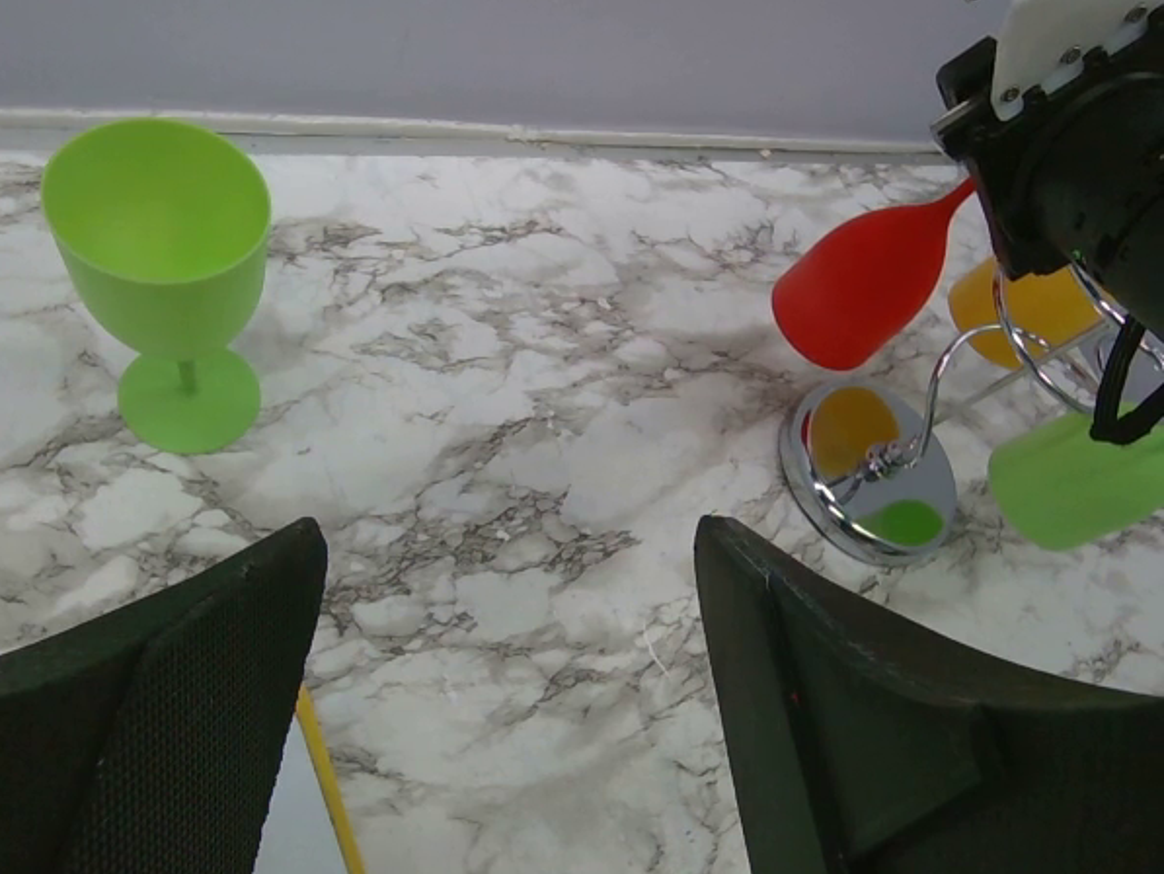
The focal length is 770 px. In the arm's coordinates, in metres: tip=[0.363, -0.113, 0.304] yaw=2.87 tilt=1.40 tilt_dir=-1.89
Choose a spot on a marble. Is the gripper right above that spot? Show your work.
Marble: at (525, 361)
Where the gripper would land: (353, 744)
Error right in the picture ≈ 0.085 m
Error up in the picture ≈ 0.249 m
Picture right, in the arm's axes = (cos(yaw), sin(yaw)) = (cos(2.87), sin(2.87)) = (-0.963, 0.268)
Picture up, in the arm's axes = (-sin(yaw), cos(yaw)) = (-0.268, -0.963)
Move = error right × picture right + error up × picture up = 0.085 × (-0.963, 0.268) + 0.249 × (-0.268, -0.963) = (-0.149, -0.217) m
New position = tip + move = (0.363, -0.113) + (-0.149, -0.217) = (0.214, -0.330) m
Length of the move = √((-0.149)² + (-0.217)²) = 0.263 m
Lined up (within 0.02 m)? 0.263 ≥ 0.02, so no
